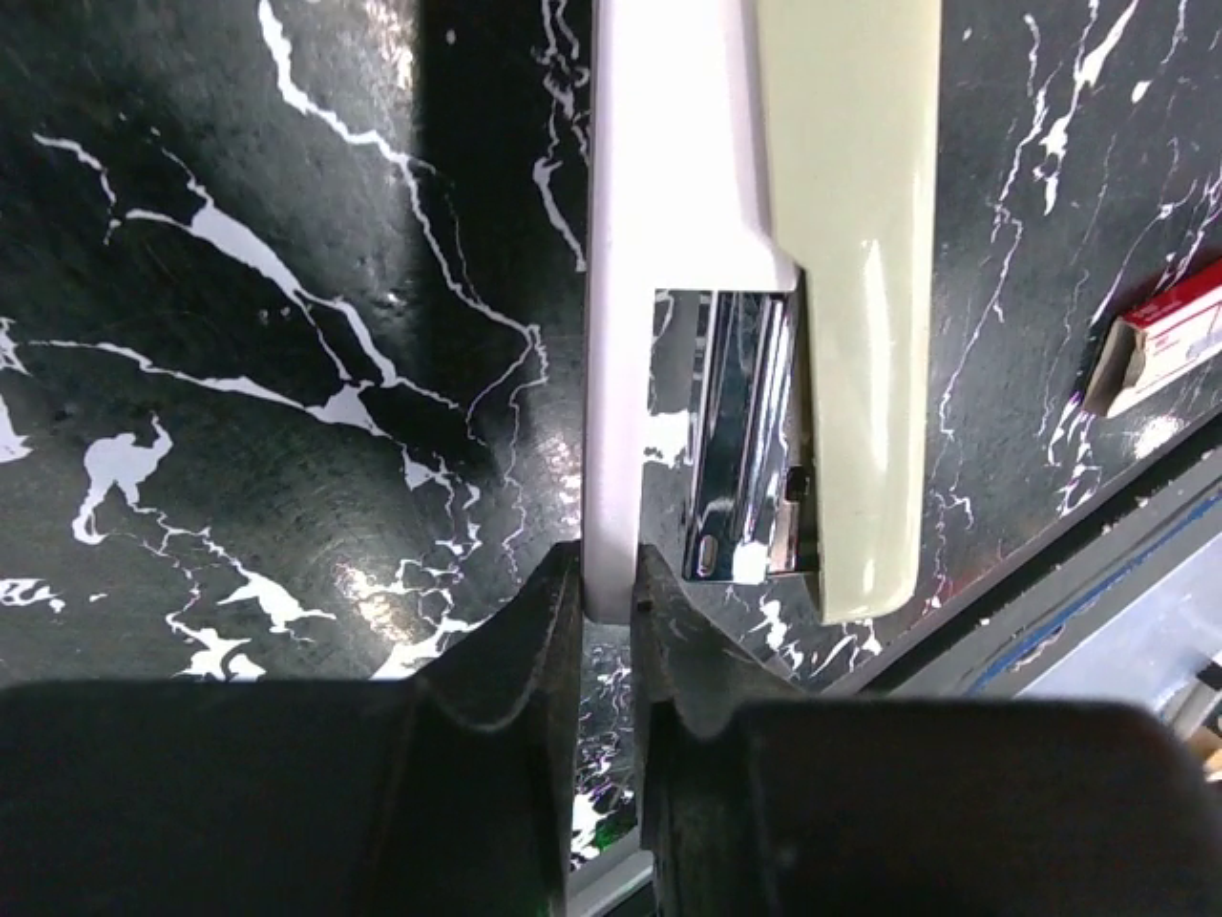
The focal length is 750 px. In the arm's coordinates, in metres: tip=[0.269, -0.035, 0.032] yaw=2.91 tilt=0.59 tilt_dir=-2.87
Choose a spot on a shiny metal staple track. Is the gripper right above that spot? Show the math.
Shiny metal staple track: pixel (734, 451)
Going straight down, the gripper lands at: (554, 503)
Gap right in the picture ≈ 0.007 m
Gap up in the picture ≈ 0.039 m
Picture right, in the arm's axes = (cos(yaw), sin(yaw)) = (cos(2.91), sin(2.91)) = (-0.973, 0.230)
Picture up, in the arm's axes = (-sin(yaw), cos(yaw)) = (-0.230, -0.973)
Move = gap right × picture right + gap up × picture up = 0.007 × (-0.973, 0.230) + 0.039 × (-0.230, -0.973) = (-0.016, -0.036) m
Goal = tip + move = (0.269, -0.035) + (-0.016, -0.036) = (0.253, -0.071) m
Length of the move = √((-0.016)² + (-0.036)²) = 0.039 m
Lined up (within 0.02 m)? 0.039 ≥ 0.02, so no
